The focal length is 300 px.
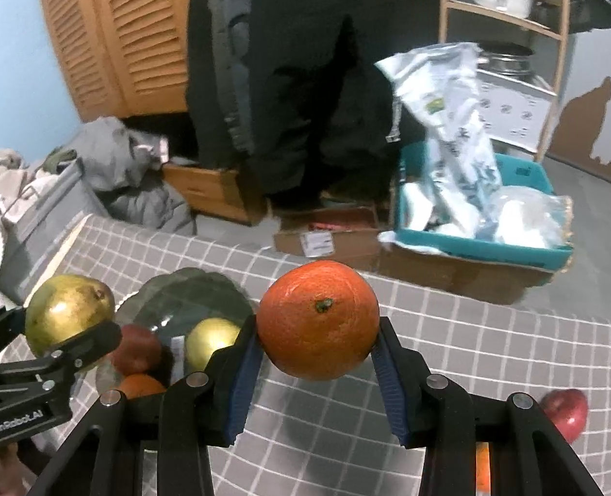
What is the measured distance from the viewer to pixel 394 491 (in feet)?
0.729

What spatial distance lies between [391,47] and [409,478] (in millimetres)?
621

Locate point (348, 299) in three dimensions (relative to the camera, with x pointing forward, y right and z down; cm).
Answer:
(9.4, 1.4, 1.6)

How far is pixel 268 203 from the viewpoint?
98.8 centimetres

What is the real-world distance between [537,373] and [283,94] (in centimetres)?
56.1

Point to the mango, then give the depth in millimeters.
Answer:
(68,312), 125 millimeters

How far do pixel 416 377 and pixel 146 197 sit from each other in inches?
38.51

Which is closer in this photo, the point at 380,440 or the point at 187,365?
the point at 380,440

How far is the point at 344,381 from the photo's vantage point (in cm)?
30.2

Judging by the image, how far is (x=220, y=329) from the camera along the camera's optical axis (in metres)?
0.304

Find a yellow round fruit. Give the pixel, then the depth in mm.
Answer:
(211, 341), 295 mm

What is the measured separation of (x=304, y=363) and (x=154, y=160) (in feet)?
3.276

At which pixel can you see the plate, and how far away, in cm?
(194, 295), 40.3 cm

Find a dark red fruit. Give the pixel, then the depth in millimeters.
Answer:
(138,348), 308 millimeters

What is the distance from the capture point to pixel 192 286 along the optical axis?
0.406m

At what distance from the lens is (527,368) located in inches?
10.85

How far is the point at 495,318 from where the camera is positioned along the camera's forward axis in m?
0.310

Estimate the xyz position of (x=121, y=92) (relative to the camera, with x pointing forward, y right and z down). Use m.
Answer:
(0.713, -0.581, -0.483)

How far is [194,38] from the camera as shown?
47.0cm

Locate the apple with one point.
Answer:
(568, 411)

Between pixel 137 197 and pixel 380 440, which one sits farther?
pixel 137 197

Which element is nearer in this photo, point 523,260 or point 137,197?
point 523,260
